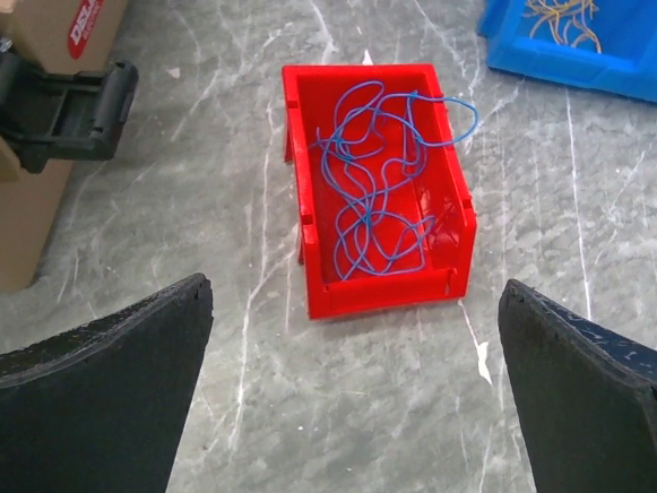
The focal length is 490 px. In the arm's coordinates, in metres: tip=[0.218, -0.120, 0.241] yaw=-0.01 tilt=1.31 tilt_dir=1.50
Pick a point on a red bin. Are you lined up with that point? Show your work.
Red bin: pixel (383, 296)
Where the gripper would land if lowered vertically: (298, 376)
Error right in the picture ≈ 0.054 m
Error up in the picture ≈ 0.054 m
Picture right, in the arm's axes = (cos(yaw), sin(yaw)) = (cos(-0.01), sin(-0.01)) = (1.000, -0.010)
Picture up, in the arm's axes = (-sin(yaw), cos(yaw)) = (0.010, 1.000)
Move = error right × picture right + error up × picture up = 0.054 × (1.000, -0.010) + 0.054 × (0.010, 1.000) = (0.055, 0.053) m
Goal = tip + move = (0.218, -0.120) + (0.055, 0.053) = (0.273, -0.067) m
Length of the move = √(0.055² + 0.053²) = 0.076 m
Lined up (within 0.02 m)? 0.076 ≥ 0.02, so no
